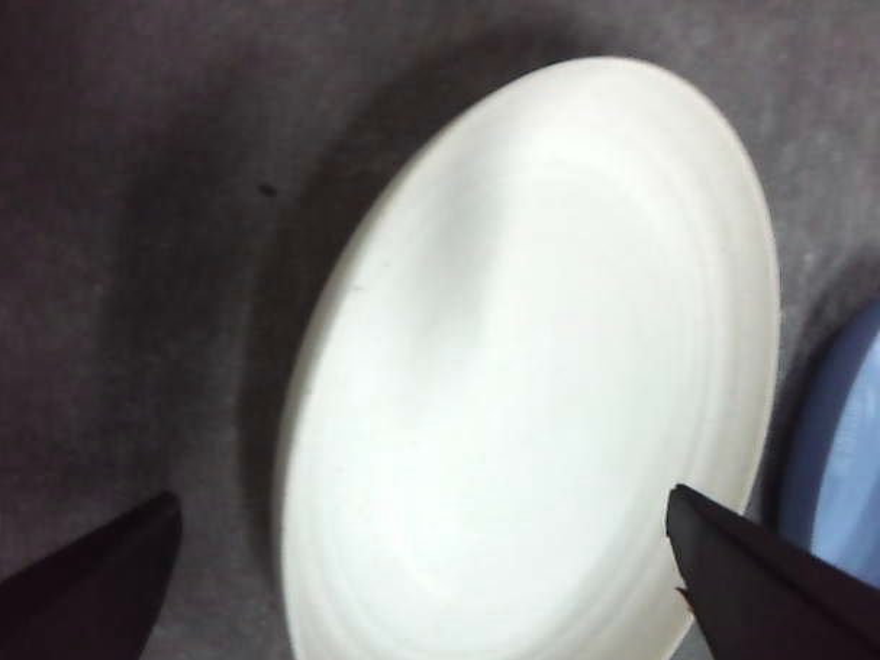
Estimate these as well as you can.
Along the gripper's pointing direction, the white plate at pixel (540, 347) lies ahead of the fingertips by 84 millimeters.
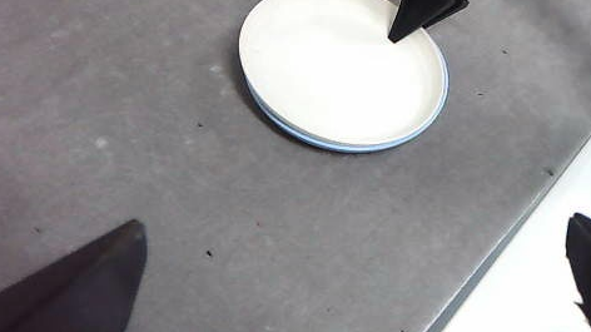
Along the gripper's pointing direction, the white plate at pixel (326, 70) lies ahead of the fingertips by 432 millimeters.
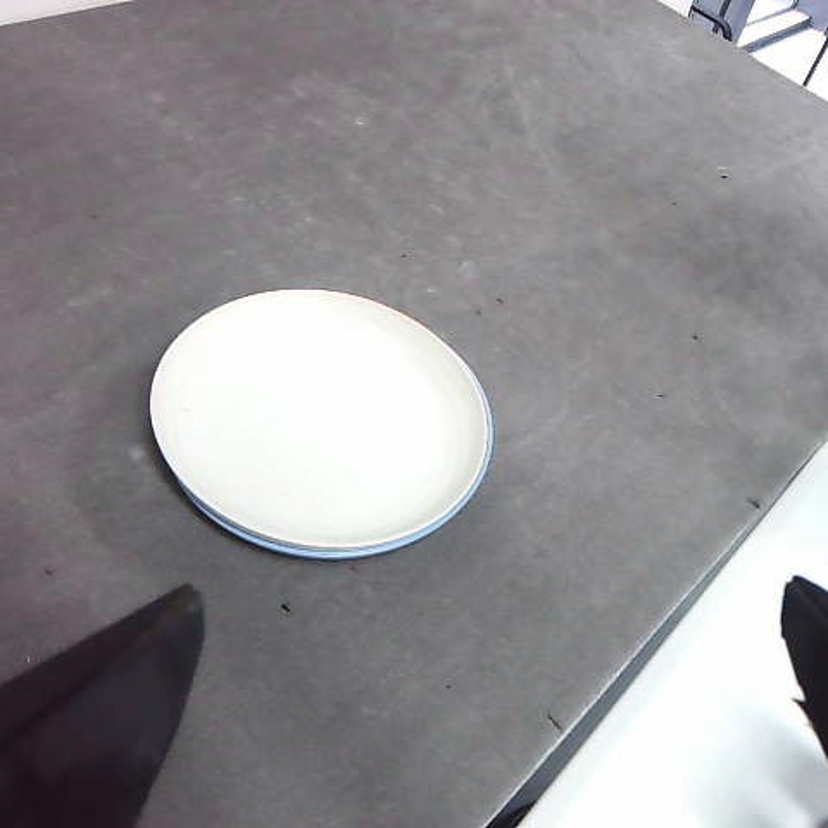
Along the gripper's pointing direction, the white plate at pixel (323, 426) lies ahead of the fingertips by 364 millimeters.
